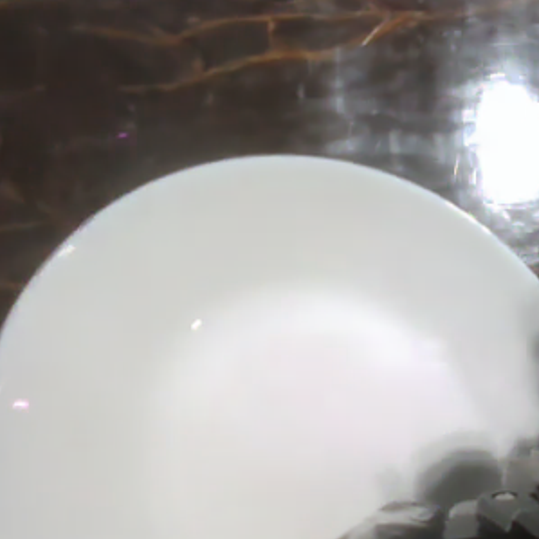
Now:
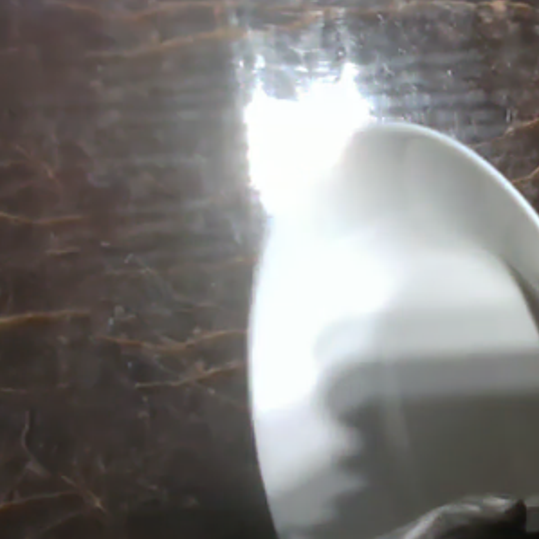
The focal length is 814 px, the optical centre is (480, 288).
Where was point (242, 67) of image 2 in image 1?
[301, 97]
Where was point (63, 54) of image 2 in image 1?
[94, 92]
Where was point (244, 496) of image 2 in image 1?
out of view
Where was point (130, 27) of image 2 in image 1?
[169, 54]
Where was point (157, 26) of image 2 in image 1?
[200, 50]
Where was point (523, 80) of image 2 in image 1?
out of view
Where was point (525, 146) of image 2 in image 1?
out of view
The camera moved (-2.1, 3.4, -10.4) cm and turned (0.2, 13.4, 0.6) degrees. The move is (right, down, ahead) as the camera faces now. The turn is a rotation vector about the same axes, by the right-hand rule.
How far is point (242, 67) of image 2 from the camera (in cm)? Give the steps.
In image 1: (301, 97)
Lens distortion: small
Corrected for the turn = (301, 97) rotated by (-0.2, -13.4, -0.6) degrees = (84, 87)
Shift in x = 84 - 242 = -158 px
Pixels from centre = 84 - 480 = -396 px
Depth = (focal length * move right - pixels from centre * move ahead) / shift = (814 * (-2.1) - (-396) * (-10.4)) / (-158) = (-1709.4 - 4118.4) / (-158) = -5827.8 / (-158) = 36.9 cm
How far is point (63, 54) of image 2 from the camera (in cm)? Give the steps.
In image 1: (94, 92)
Lens distortion: small
Corrected for the turn = (94, 92) rotated by (-0.2, -13.4, -0.6) degrees = (-176, 70)
Shift in x = -176 - 63 = -239 px
Pixels from centre = -176 - 480 = -656 px
Depth = (focal length * move right - pixels from centre * move ahead) / shift = (814 * (-2.1) - (-656) * (-10.4)) / (-239) = (-1709.4 - 6822.4) / (-239) = -8531.8 / (-239) = 35.7 cm
